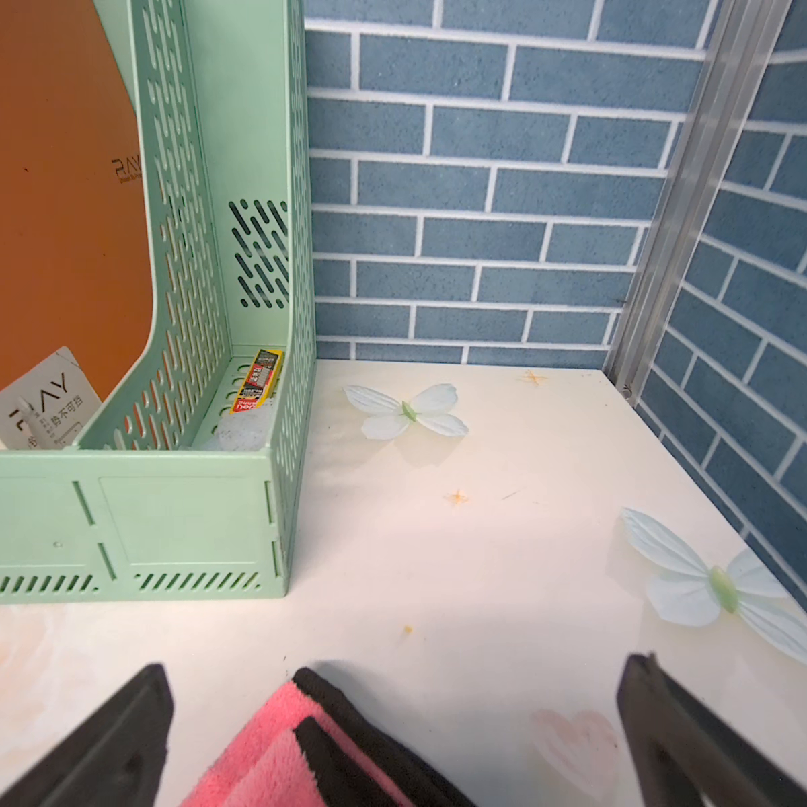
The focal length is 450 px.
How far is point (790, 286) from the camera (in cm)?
32.6
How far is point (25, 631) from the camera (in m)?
0.222
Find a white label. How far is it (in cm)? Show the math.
Pixel: (37, 413)
Opposite edges: (2, 441), (87, 380)
Size in the image = sqrt((87 - 2)^2 + (441 - 380)^2) = 105 px
Actual size ≈ 5.3 cm
Distance from the camera = focal length * actual size / size in the image = 450 * 5.3 / 105 = 22.7 cm
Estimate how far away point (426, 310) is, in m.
0.462
